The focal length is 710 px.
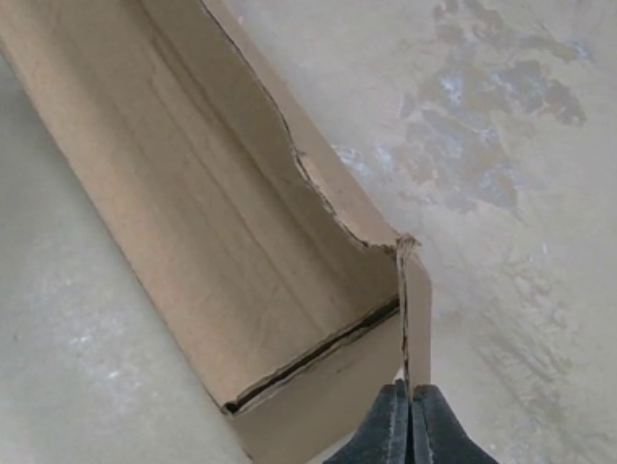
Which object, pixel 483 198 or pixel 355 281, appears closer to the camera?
pixel 355 281

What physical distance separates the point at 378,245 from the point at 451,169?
0.262m

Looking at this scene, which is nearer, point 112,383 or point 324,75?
point 112,383

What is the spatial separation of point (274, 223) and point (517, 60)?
12.89 inches

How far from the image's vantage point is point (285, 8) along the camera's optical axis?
1.513 feet

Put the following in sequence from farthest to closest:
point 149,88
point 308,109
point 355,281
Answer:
1. point 308,109
2. point 149,88
3. point 355,281

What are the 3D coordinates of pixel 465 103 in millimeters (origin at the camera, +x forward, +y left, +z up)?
(438, -100, 81)

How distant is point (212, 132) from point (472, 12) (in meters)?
0.332

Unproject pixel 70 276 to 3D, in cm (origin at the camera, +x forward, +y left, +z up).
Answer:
(37.4, 11.7, -2.3)

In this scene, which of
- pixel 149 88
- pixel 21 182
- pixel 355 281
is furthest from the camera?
pixel 21 182

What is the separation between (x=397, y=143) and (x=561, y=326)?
5.67 inches

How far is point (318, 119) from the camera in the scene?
425mm

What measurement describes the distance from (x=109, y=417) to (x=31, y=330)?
0.059 meters

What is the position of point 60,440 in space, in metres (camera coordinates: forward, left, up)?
(0.339, 0.111, -0.095)

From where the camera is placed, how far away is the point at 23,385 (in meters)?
0.349

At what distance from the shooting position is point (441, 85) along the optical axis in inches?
17.42

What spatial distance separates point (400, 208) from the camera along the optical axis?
0.401 m

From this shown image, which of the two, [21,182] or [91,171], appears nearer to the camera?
[91,171]

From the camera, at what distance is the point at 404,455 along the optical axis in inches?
3.95

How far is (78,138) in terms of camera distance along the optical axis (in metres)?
0.198

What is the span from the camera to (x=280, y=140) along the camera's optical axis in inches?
7.31

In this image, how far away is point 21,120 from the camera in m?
0.413

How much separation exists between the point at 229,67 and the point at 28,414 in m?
0.224
